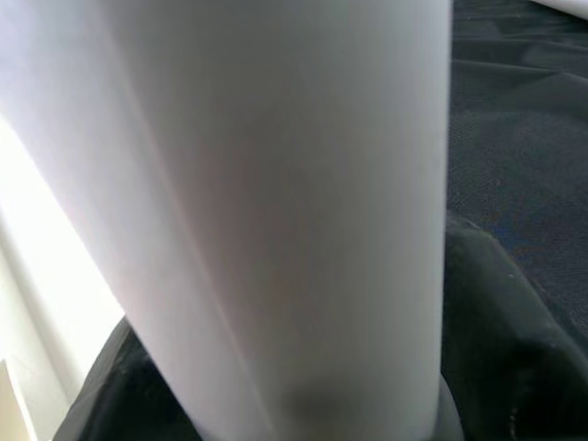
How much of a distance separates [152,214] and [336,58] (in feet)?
0.094

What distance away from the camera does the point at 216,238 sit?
0.168ft

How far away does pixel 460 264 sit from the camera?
6.6cm

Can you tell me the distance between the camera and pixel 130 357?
2.51 inches

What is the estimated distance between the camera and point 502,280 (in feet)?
0.204

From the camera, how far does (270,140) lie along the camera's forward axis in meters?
0.045

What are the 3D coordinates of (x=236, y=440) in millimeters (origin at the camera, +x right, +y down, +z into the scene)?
(-9, 33, 64)

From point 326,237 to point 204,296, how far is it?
0.061 feet

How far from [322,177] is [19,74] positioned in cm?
3.7

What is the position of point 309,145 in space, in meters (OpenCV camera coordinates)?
(0.002, -0.008, 0.045)

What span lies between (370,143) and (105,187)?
3.3cm

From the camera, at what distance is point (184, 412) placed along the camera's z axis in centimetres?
6.6

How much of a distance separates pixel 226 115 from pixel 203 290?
0.024 m

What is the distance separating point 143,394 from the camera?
2.46 inches

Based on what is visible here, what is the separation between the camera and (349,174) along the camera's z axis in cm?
4.7

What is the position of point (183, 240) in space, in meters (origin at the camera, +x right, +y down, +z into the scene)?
(-0.014, 0.002, 0.052)

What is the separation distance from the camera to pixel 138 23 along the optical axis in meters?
0.039
